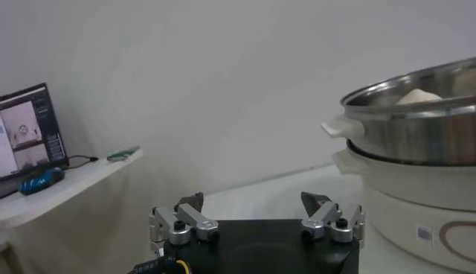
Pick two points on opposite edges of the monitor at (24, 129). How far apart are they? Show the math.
Physical size ≈ 23.2 cm
Endpoints: (16, 92), (34, 170)
Size in the image = √((34 − 16)² + (170 − 92)²) = 80 px
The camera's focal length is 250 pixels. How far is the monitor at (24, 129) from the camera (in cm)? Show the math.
Depth = focal length × physical size / size in the image = 250 × 23.2 / 80 = 72.5 cm
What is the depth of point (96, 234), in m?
0.861
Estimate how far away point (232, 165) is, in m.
0.753
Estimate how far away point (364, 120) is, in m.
0.325
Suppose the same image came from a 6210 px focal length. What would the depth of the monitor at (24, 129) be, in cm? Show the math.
Depth = focal length × physical size / size in the image = 6210 × 23.2 / 80 = 1800.9 cm
